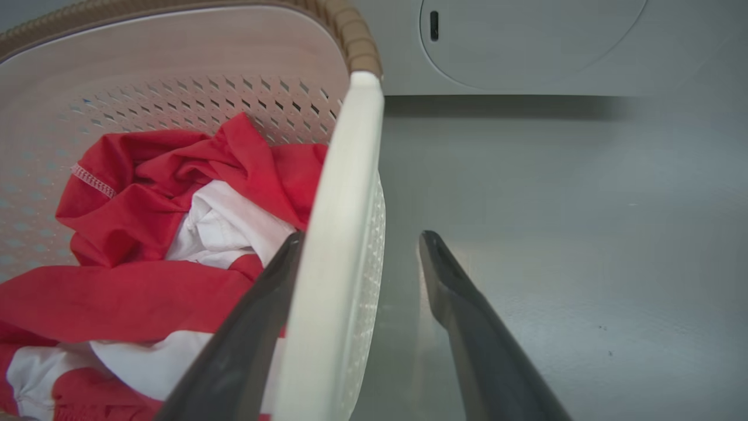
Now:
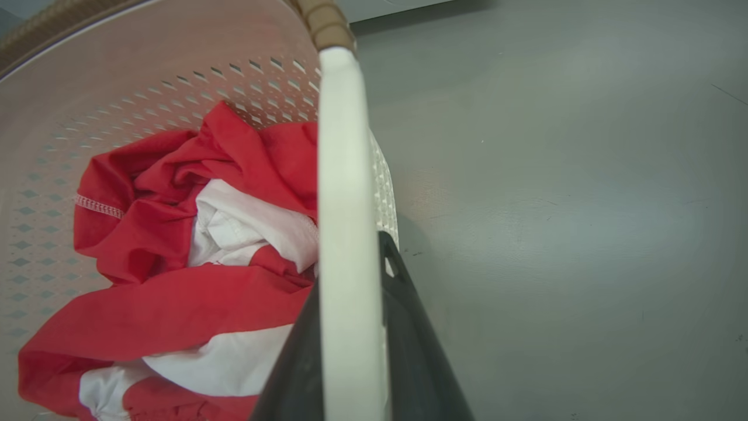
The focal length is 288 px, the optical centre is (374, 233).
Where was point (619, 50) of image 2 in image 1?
out of view
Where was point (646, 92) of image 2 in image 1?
out of view
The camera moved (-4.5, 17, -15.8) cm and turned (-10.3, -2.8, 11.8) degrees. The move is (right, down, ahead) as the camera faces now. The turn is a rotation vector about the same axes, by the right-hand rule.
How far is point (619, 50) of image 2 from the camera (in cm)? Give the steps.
Match in image 1: out of view, so can't triangulate
Depth: about 25.3 cm
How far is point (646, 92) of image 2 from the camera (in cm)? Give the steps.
Match in image 1: out of view, so can't triangulate
Depth: about 22.4 cm
